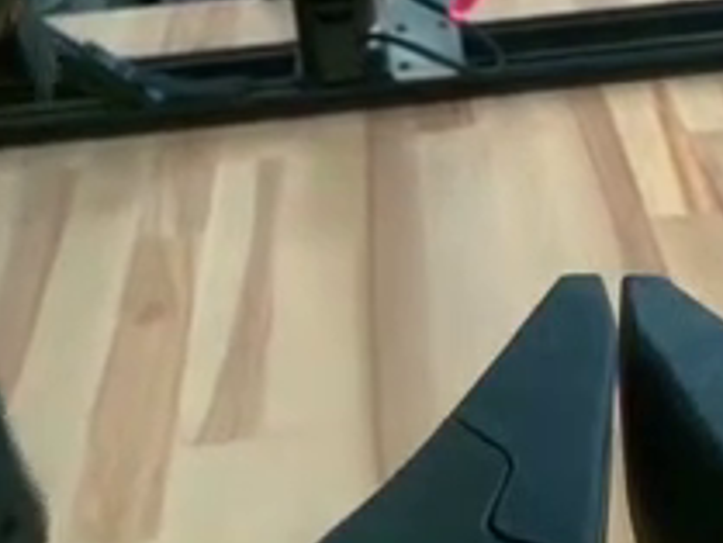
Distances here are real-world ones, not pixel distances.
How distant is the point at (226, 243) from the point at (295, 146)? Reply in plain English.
Measured in 3D, the distance from the point at (295, 146) to the point at (226, 243) is 10.1cm.
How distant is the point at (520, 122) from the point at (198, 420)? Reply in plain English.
Measured in 3D, the distance from the point at (198, 420) to the point at (520, 122) is 29.8cm.
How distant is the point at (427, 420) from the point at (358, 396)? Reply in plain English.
Measured in 3D, the distance from the point at (358, 396) to the point at (427, 420) is 4.0cm.
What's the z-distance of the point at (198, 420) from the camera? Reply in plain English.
From the viewpoint of this photo, the point at (198, 420) is 59.0cm away.
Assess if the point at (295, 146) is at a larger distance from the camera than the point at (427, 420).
yes
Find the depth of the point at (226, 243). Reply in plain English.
The point at (226, 243) is at a depth of 69.2cm.
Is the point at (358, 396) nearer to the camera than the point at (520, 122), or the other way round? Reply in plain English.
Between the point at (520, 122) and the point at (358, 396), the one closer to the camera is the point at (358, 396).
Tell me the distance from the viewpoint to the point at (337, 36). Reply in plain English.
The photo places the point at (337, 36) at a depth of 75.1cm.
